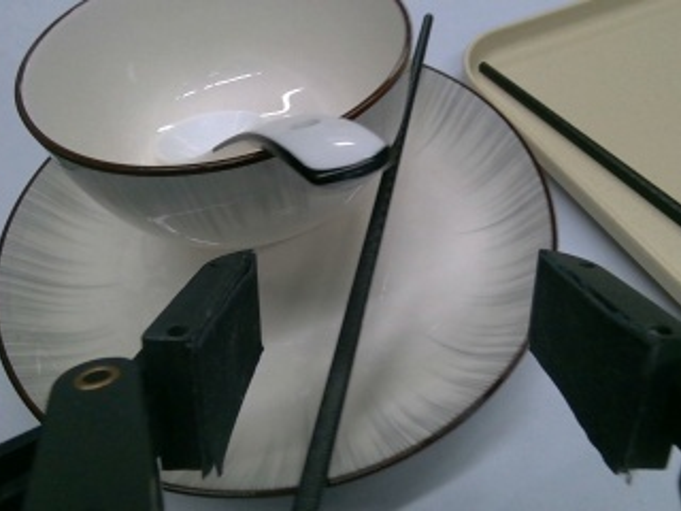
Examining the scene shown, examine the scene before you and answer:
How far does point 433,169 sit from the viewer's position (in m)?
0.189

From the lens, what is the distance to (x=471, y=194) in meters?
0.177

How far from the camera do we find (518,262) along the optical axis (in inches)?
5.84

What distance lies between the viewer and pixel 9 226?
15.4 centimetres

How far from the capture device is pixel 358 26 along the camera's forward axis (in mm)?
164

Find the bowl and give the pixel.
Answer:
(207, 109)

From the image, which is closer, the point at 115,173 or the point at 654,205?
the point at 115,173

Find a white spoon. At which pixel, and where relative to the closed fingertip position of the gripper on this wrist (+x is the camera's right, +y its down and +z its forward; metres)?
(271,143), offset (-0.025, -0.030, -0.022)

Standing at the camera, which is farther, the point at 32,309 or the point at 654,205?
the point at 654,205

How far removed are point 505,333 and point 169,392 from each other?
0.316 ft

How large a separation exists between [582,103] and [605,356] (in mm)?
182

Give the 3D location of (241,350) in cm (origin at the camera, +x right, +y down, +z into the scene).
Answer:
(-1.9, 1.8, 8.7)

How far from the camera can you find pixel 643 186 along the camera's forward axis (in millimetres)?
182

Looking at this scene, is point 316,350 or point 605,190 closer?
point 316,350

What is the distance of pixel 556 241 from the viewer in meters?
0.140

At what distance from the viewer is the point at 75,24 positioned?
0.150 metres

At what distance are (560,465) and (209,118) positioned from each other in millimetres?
169

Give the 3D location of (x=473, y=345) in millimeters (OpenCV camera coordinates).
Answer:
(40, 27, 138)
